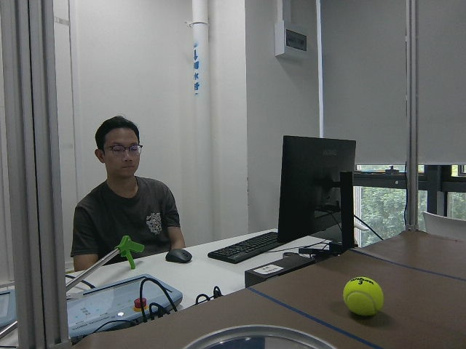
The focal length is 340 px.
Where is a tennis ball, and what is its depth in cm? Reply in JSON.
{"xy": [362, 294], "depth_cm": 59.4}
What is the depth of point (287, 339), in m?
0.537
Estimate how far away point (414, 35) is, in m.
1.158
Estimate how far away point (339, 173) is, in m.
1.248
